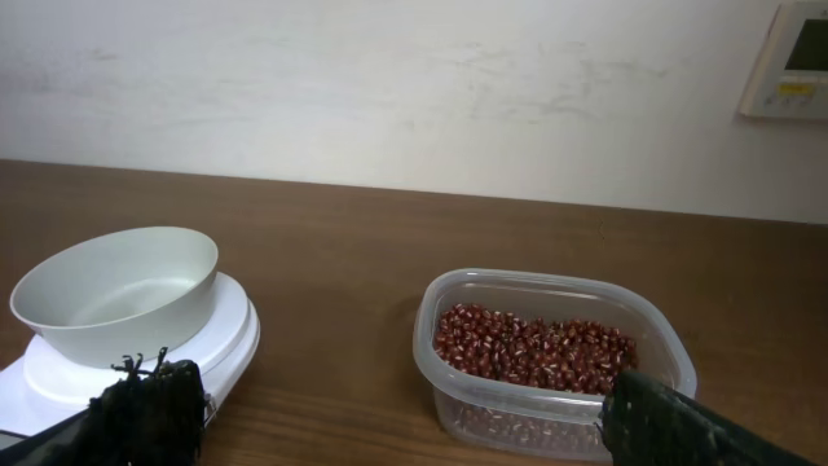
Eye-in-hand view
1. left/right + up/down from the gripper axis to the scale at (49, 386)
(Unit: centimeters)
It's 22.8 cm to the left and 12.6 cm down in the gripper's frame.
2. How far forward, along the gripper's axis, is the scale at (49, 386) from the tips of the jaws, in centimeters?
Close to 12.5 cm.
